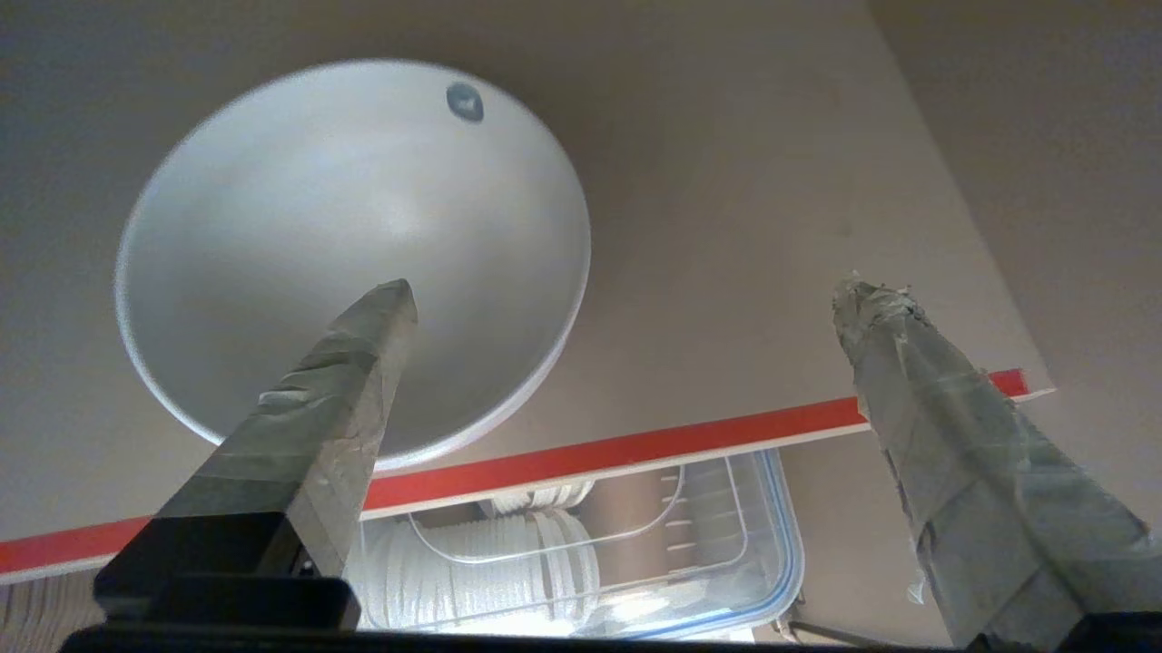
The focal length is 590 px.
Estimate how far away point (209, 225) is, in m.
0.169
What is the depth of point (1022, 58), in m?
0.192
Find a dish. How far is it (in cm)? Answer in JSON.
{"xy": [343, 235], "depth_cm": 20.4}
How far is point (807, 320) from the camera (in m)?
0.215
